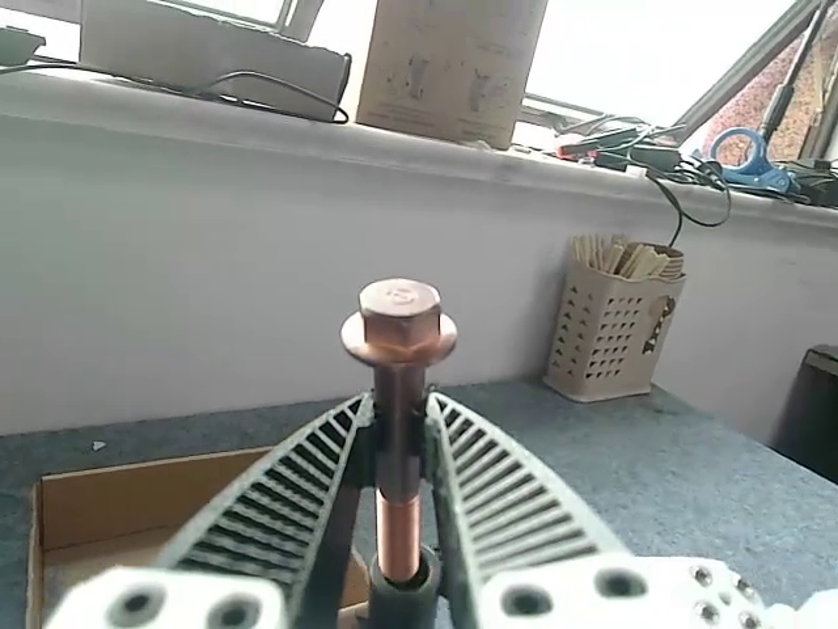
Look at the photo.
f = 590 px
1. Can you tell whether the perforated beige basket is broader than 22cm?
No
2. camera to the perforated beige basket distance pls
65.9cm
